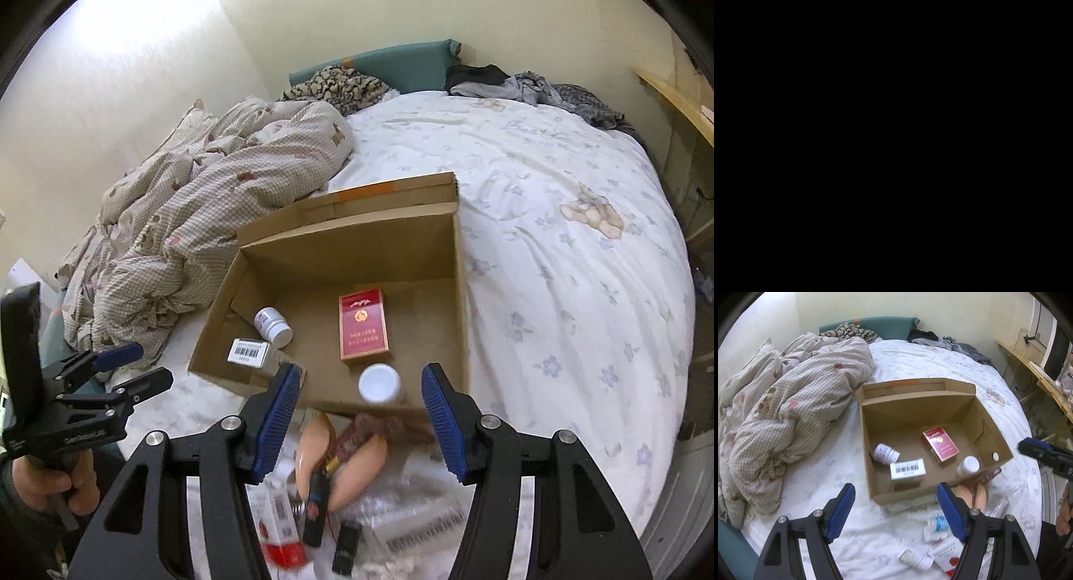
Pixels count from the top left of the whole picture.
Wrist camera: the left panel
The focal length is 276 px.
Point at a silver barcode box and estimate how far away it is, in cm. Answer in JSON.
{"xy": [249, 353], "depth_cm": 26.9}
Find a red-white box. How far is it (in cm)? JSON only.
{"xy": [279, 527], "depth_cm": 17.7}
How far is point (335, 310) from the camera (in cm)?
36.0
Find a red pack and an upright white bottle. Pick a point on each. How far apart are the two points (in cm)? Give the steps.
Red pack: pixel (363, 324), depth ≈ 30.4 cm
Upright white bottle: pixel (379, 384), depth ≈ 23.4 cm
Gap in the image plane ≈ 4.9 cm
Depth gap = 30.4 − 23.4 = 7.0 cm
Distance = √(gap in the image plane² + depth gap²) = √(4.9² + 7.0²) = 8.5 cm
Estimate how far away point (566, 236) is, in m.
0.280
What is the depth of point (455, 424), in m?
0.074
